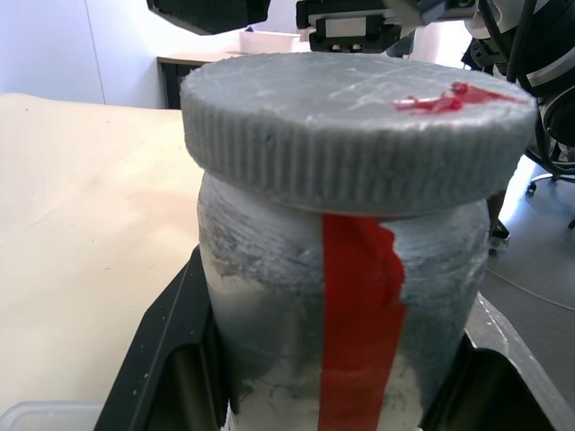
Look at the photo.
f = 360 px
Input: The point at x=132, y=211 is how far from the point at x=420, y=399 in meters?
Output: 0.354 m
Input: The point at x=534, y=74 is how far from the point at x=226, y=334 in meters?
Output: 0.295 m
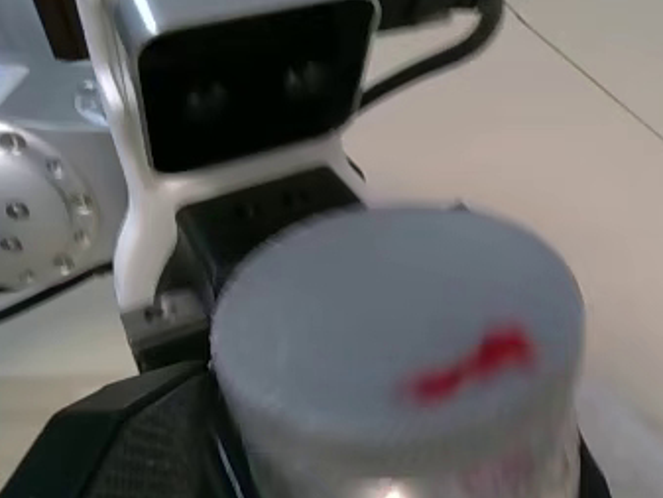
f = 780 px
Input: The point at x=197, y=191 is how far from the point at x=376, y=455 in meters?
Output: 0.095 m
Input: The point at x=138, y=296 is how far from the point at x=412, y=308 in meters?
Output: 0.097 m
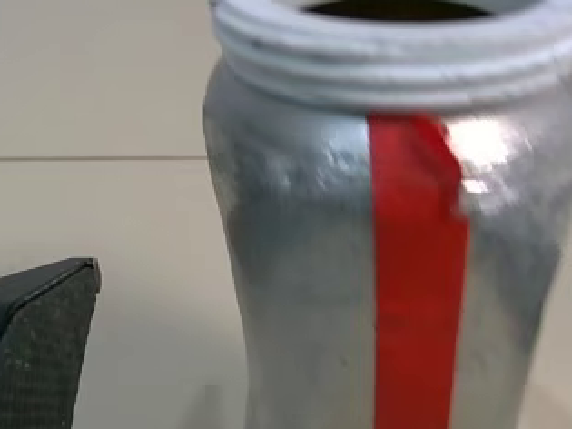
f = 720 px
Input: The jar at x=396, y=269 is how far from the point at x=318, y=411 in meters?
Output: 0.026 m
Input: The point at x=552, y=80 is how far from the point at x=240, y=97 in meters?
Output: 0.031 m
